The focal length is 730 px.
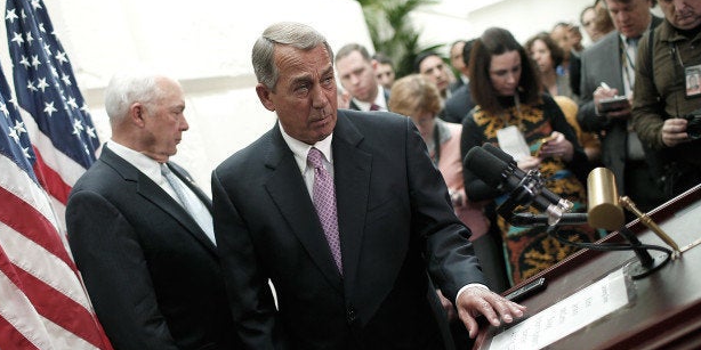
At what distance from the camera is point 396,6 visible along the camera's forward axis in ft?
32.7

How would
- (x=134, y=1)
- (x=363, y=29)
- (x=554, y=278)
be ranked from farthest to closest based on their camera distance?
(x=363, y=29), (x=134, y=1), (x=554, y=278)

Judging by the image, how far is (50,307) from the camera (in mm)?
2586

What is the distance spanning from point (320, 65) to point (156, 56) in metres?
2.92

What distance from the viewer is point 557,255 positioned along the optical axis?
3490 millimetres

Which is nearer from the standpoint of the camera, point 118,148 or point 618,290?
point 618,290

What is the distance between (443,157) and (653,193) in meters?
1.10

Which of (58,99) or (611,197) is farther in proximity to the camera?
(58,99)

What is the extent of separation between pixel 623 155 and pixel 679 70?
0.82 m

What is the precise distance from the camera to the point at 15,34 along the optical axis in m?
3.23

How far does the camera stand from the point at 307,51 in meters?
2.04

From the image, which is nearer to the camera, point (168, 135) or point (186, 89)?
point (168, 135)

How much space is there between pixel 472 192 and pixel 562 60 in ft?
8.94

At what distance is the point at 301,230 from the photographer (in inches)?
84.0

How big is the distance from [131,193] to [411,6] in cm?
811

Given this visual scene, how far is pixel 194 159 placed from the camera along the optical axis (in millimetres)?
4731

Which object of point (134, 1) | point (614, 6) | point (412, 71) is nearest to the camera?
point (614, 6)

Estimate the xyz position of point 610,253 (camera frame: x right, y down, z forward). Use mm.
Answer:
(641, 194, 1805)

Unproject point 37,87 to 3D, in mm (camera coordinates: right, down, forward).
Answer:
(-1390, -390, 3235)

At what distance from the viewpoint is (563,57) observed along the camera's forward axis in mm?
5855

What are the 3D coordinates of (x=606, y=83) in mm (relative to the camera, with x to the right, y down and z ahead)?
(1464, -522, 4179)

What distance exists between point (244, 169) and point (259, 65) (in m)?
0.33

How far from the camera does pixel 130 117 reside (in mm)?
2872
